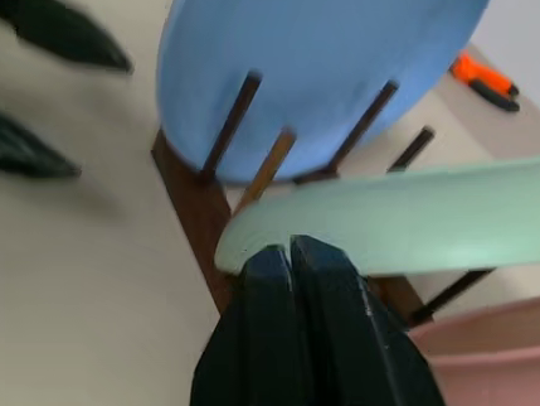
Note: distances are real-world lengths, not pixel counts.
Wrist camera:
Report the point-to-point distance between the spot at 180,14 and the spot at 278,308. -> Around 0.150 meters.
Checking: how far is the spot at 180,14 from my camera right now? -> Around 0.188 meters.
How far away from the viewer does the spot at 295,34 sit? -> Around 0.262 meters.
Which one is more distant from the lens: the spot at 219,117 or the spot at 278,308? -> The spot at 219,117.
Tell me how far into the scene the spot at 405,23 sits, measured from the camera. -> Around 0.293 meters.
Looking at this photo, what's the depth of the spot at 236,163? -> Around 0.288 meters.
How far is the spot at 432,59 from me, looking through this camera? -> Around 0.313 meters.
